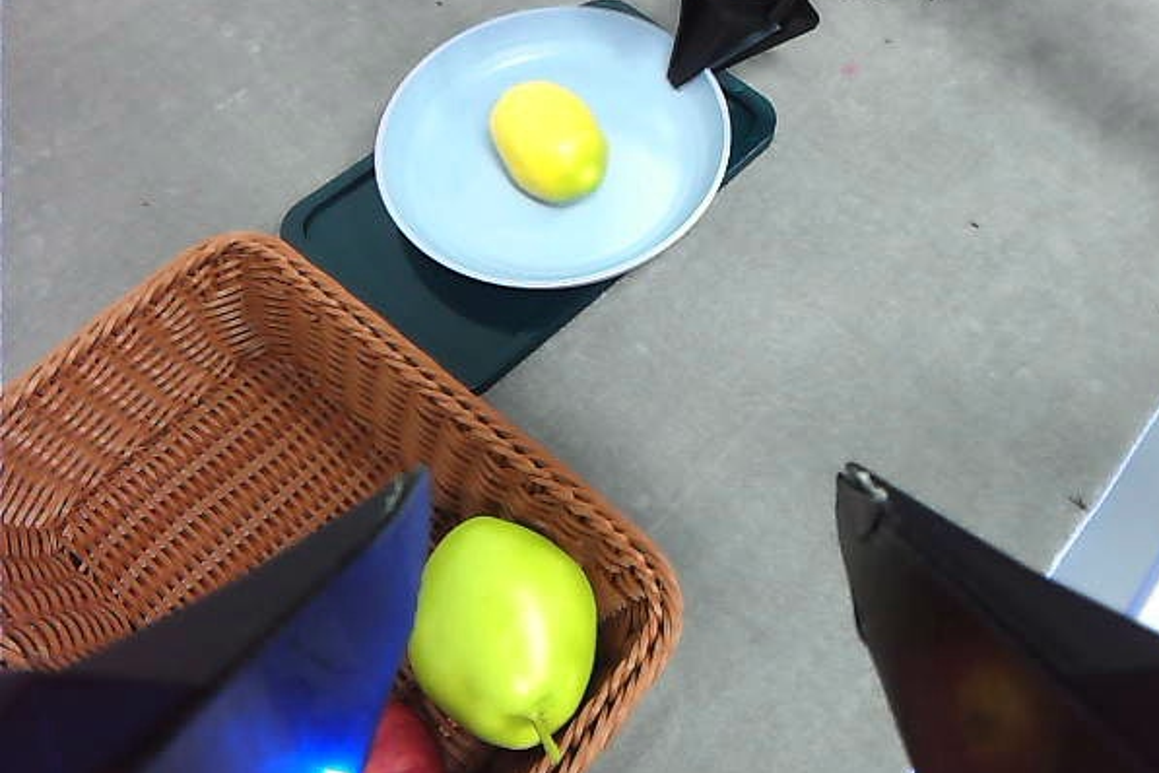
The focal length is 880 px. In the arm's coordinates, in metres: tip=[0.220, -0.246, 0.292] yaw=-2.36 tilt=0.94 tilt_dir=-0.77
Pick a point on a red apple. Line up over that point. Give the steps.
Red apple: pixel (402, 748)
Spot straight below the gripper: (661, 758)
Gap right in the image ≈ -0.089 m
Gap up in the image ≈ -0.005 m
Image right, in the arm's axes = (cos(yaw), sin(yaw)) = (cos(-2.36), sin(-2.36)) = (-0.710, -0.704)
Image up, in the arm's axes = (-sin(yaw), cos(yaw)) = (0.704, -0.710)
Move = gap right × image right + gap up × image up = -0.089 × (-0.710, -0.704) + (-0.005) × (0.704, -0.710) = (0.060, 0.066) m
New position = tip + move = (0.220, -0.246) + (0.060, 0.066) = (0.280, -0.180) m
Length of the move = √(0.060² + 0.066²) = 0.089 m
Lined up before moving (within 0.02 m)? 0.089 ≥ 0.02, so no
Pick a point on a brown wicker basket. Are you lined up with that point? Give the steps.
Brown wicker basket: pixel (235, 403)
Spot straight below the gripper: (661, 758)
Gap right in the image ≈ -0.208 m
Gap up in the image ≈ 0.159 m
Image right, in the arm's axes = (cos(yaw), sin(yaw)) = (cos(-2.36), sin(-2.36)) = (-0.710, -0.704)
Image up, in the arm's axes = (-sin(yaw), cos(yaw)) = (0.704, -0.710)
Move = gap right × image right + gap up × image up = -0.208 × (-0.710, -0.704) + 0.159 × (0.704, -0.710) = (0.260, 0.034) m
New position = tip + move = (0.220, -0.246) + (0.260, 0.034) = (0.480, -0.212) m
Length of the move = √(0.260² + 0.034²) = 0.262 m
Lined up (within 0.02 m)? 0.262 ≥ 0.02, so no
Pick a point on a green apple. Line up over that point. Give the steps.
Green apple: pixel (501, 641)
Spot straight below the gripper: (661, 758)
Gap right in the image ≈ -0.054 m
Gap up in the image ≈ 0.027 m
Image right, in the arm's axes = (cos(yaw), sin(yaw)) = (cos(-2.36), sin(-2.36)) = (-0.710, -0.704)
Image up, in the arm's axes = (-sin(yaw), cos(yaw)) = (0.704, -0.710)
Move = gap right × image right + gap up × image up = -0.054 × (-0.710, -0.704) + 0.027 × (0.704, -0.710) = (0.057, 0.019) m
New position = tip + move = (0.220, -0.246) + (0.057, 0.019) = (0.277, -0.227) m
Length of the move = √(0.057² + 0.019²) = 0.060 m
Lined up before moving (within 0.02 m)? 0.060 ≥ 0.02, so no
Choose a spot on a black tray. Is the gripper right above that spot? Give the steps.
Black tray: pixel (476, 327)
Spot straight below the gripper: (661, 758)
Gap right in the image ≈ -0.093 m
Gap up in the image ≈ 0.203 m
Image right, in the arm's axes = (cos(yaw), sin(yaw)) = (cos(-2.36), sin(-2.36)) = (-0.710, -0.704)
Image up, in the arm's axes = (-sin(yaw), cos(yaw)) = (0.704, -0.710)
Move = gap right × image right + gap up × image up = -0.093 × (-0.710, -0.704) + 0.203 × (0.704, -0.710) = (0.209, -0.079) m
New position = tip + move = (0.220, -0.246) + (0.209, -0.079) = (0.429, -0.325) m
Length of the move = √(0.209² + (-0.079)²) = 0.223 m
Lined up (within 0.02 m)? 0.223 ≥ 0.02, so no
